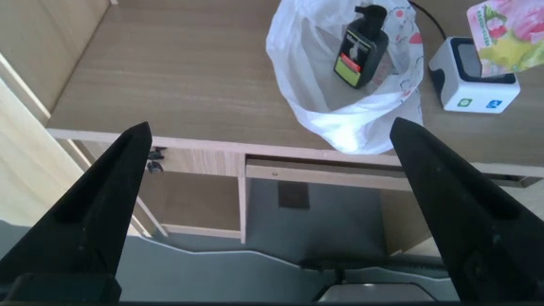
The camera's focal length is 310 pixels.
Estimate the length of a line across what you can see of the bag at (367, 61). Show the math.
Physical span ~ 21.4 cm
Edge pixels: (271, 61), (424, 61)
Span in the image = 424 - 271 = 153 px
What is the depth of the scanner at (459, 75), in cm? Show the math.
Physical span ~ 12.8 cm
Edge pixels: (435, 55), (502, 111)
Span in the image = sqrt((502 - 435)**2 + (111 - 55)**2) = 87 px
Distance from the camera = focal length * physical span / span in the image = 310 * 12.8 / 87 = 45.6 cm
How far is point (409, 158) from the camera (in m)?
0.114
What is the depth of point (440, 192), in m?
0.096
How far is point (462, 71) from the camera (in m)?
0.457
